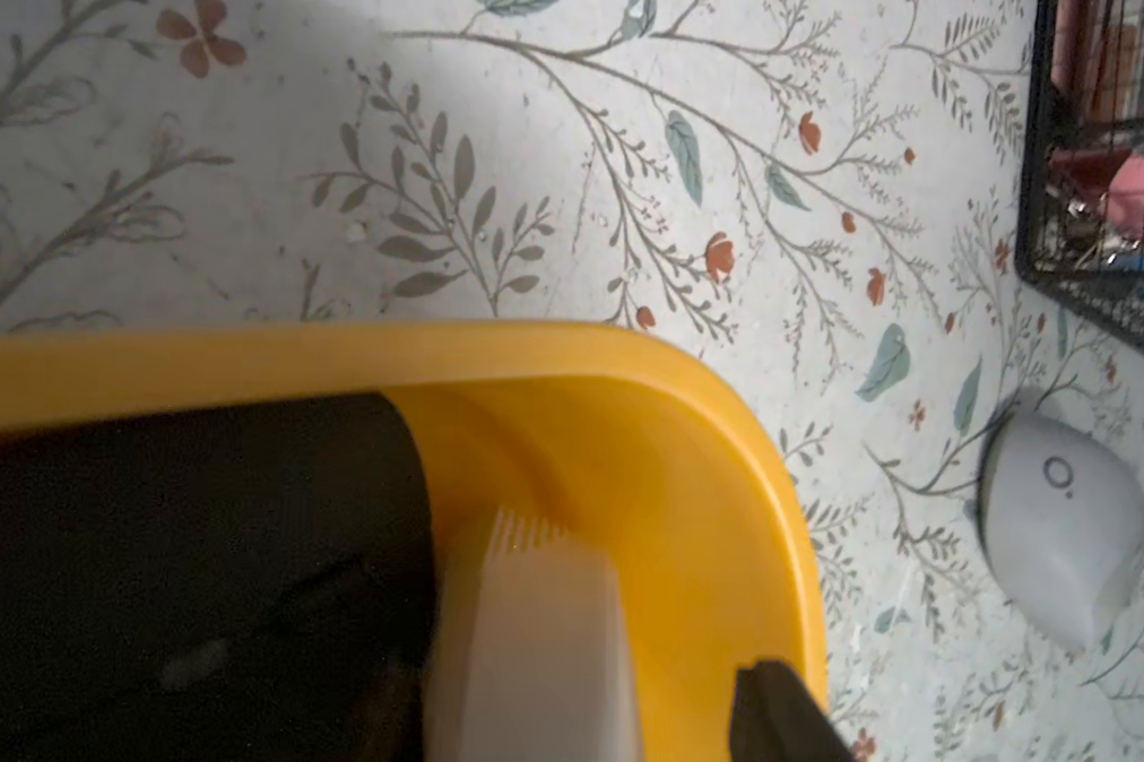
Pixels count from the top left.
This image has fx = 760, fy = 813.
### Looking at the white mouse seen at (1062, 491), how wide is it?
7.1 cm

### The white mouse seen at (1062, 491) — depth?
27.9 cm

